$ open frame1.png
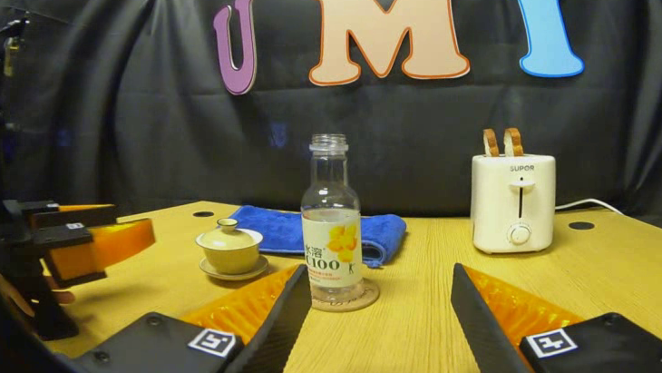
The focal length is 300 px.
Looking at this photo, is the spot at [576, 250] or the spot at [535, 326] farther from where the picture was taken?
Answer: The spot at [576, 250].
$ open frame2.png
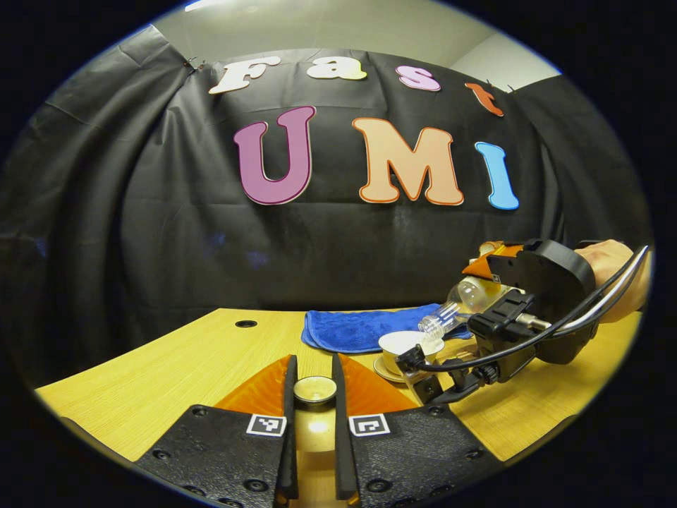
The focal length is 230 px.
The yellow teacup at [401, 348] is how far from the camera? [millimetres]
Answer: 253 mm.
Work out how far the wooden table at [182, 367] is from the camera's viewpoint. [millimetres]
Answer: 229 mm.
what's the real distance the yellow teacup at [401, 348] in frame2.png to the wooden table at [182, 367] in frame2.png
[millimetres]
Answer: 309 mm.
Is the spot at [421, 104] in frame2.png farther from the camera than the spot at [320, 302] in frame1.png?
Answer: Yes.
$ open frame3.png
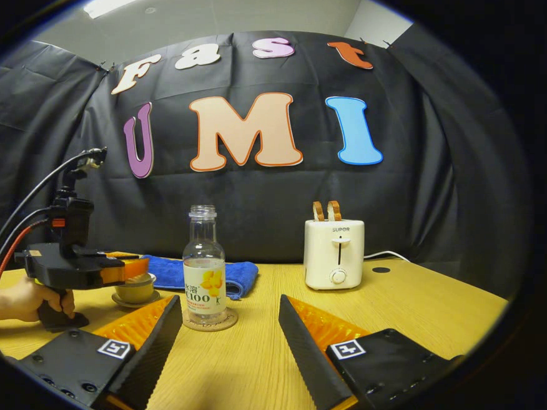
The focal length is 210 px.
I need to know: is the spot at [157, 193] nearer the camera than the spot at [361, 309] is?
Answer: No.
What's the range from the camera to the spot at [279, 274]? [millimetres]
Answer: 539 mm.
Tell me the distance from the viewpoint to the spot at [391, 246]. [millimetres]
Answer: 613 mm.
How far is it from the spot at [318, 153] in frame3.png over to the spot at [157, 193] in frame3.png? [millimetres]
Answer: 601 mm.
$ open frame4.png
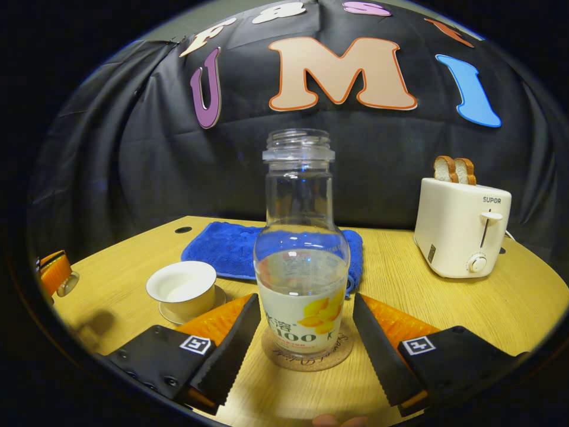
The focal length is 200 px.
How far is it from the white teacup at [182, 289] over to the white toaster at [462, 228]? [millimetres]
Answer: 374 mm.
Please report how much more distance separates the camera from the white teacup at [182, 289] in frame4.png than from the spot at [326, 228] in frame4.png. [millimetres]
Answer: 76 mm.
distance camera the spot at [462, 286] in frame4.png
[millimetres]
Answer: 174 mm.
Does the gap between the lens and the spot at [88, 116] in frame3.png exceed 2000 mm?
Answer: No.
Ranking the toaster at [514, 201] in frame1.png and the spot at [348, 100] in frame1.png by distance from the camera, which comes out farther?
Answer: The spot at [348, 100] in frame1.png.
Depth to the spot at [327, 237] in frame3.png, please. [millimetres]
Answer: 392 mm.
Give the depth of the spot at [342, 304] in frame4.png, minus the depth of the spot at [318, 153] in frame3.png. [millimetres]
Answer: -513 mm.
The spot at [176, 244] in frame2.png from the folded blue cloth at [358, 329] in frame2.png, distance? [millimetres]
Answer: 554 mm.
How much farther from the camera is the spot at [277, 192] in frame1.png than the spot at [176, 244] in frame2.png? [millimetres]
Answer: 263 mm.
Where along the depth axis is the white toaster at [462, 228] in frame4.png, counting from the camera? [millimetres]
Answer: 177 mm.
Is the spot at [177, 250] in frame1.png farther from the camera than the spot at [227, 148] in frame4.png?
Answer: No.
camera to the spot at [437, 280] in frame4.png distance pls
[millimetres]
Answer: 212 mm.
